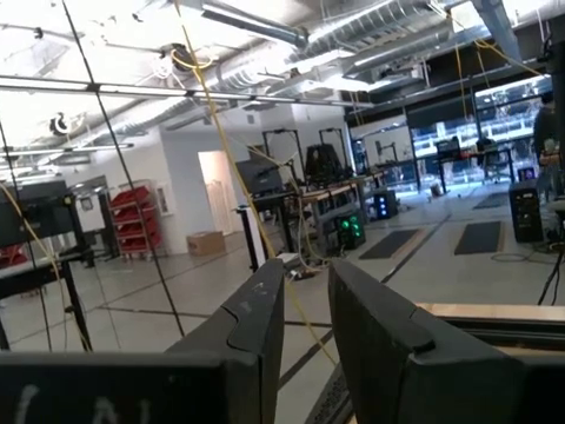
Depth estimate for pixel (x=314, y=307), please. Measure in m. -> 3.207 m.
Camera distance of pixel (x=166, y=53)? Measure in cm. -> 440.3 cm.
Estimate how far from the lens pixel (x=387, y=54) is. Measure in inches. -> 195.6 in.
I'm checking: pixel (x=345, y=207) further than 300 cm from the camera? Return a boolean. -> True
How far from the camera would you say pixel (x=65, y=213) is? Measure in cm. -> 238.9 cm.
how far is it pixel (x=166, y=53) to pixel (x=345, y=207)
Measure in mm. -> 2889 mm.
